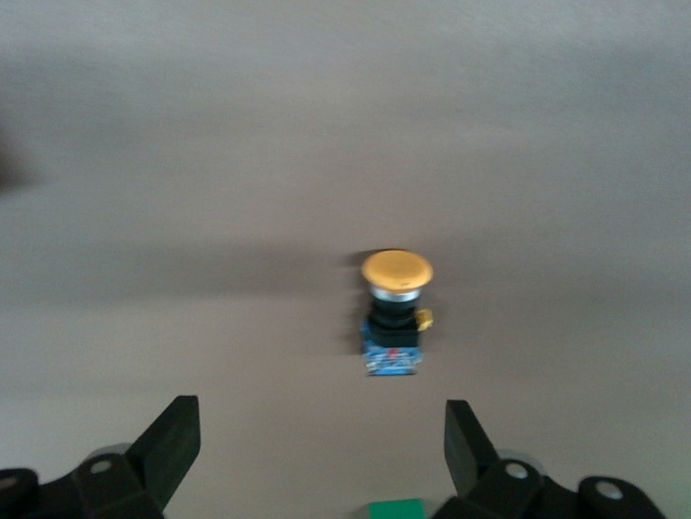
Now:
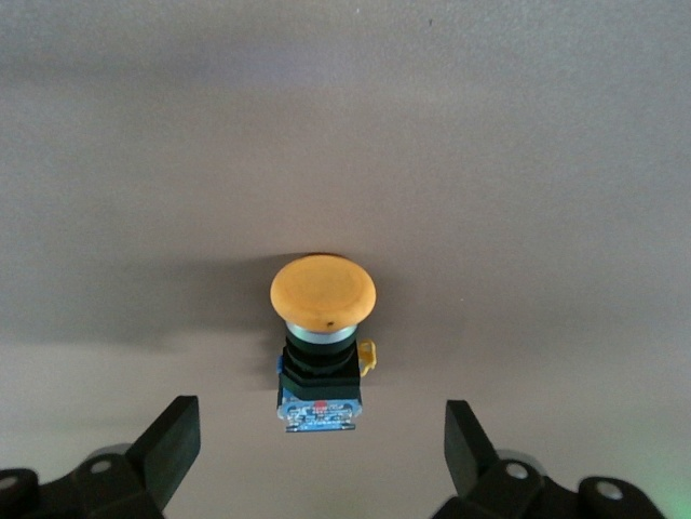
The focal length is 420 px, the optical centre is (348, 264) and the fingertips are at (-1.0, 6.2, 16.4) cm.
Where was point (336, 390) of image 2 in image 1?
[403, 340]
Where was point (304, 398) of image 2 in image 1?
[381, 345]
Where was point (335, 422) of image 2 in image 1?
[401, 367]
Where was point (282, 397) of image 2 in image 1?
[366, 345]
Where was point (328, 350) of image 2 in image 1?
[400, 307]
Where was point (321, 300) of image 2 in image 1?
[396, 272]
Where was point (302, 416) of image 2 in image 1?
[379, 362]
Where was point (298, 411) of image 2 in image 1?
[377, 357]
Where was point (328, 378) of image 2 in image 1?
[398, 330]
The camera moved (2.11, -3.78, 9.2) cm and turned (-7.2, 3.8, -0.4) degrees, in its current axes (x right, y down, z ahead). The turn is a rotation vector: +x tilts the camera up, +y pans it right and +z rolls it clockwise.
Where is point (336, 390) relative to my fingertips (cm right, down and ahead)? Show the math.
Same point in image 1: (403, 340)
Lens distortion: small
With the camera's turn undone = (403, 340) rotated by (7.2, -3.8, 0.4) degrees = (374, 286)
Parallax in y = 286 - 390 = -104 px
Pixels from centre = 286 - 264 = 22 px
Depth = (focal length * move down - pixels from centre * move ahead) / parallax = (420 * (-3.78) - 22 * 9.2) / (-104) = (-1587.6 - 202.4) / (-104) = -1790 / (-104) = 17.2 cm
Right of the camera = (x - centre x) * depth / focal length = (336 - 348) * 17.2 / 420 = -0.5 cm
Down from the camera = (y - centre y) * depth / focal length = (390 - 264) * 17.2 / 420 = 5.2 cm
From the fingertips = (right, down, depth) - fingertips = (-0.5, 5.2, 17.2) - (-1.0, 6.2, 16.4) = (0.5, -1.0, 0.8) cm
Between the fingers? maybe
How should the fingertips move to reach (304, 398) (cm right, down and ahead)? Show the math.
Same point in image 1: (381, 345)
Lens distortion: small
With the camera's turn undone = (381, 345) rotated by (7.2, -3.8, 0.4) degrees = (352, 291)
Parallax in y = 291 - 398 = -107 px
Pixels from centre = 291 - 264 = 27 px
Depth = (focal length * move down - pixels from centre * move ahead) / parallax = (420 * (-3.78) - 27 * 9.2) / (-107) = (-1587.6 - 248.4) / (-107) = -1836 / (-107) = 17.2 cm
Right of the camera = (x - centre x) * depth / focal length = (304 - 348) * 17.2 / 420 = -1.8 cm
Down from the camera = (y - centre y) * depth / focal length = (398 - 264) * 17.2 / 420 = 5.5 cm
From the fingertips = (right, down, depth) - fingertips = (-1.8, 5.5, 17.2) - (-1.0, 6.2, 16.4) = (-0.8, -0.7, 0.8) cm
Between the fingers? maybe
